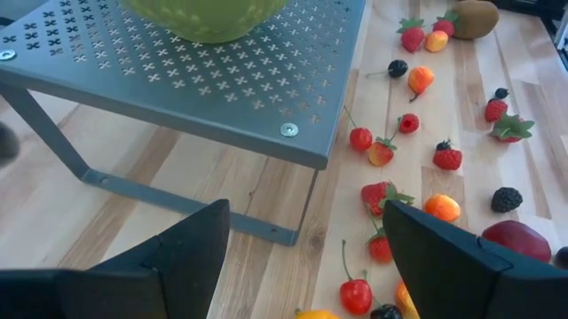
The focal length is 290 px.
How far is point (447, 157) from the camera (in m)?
0.310
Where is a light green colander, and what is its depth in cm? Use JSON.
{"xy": [208, 21], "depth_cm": 13.9}
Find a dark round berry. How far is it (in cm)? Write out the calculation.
Location: (508, 198)
Endpoints: (506, 187), (506, 212)
Size in the image = 212 - 187 = 25 px
True size ≈ 2.5 cm
Distance from the camera = focal length · true size / size in the image = 290 · 2.5 / 25 = 29.0 cm
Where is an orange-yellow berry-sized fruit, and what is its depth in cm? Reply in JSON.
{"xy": [440, 206], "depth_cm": 26.9}
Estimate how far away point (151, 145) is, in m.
0.302
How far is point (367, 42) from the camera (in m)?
0.451
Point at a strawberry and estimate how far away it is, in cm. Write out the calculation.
Location: (411, 31)
Endpoints: (401, 35), (424, 35)
Size in the image = 424 - 401 = 23 px
True size ≈ 3.4 cm
Distance from the camera = focal length · true size / size in the image = 290 · 3.4 / 23 = 42.9 cm
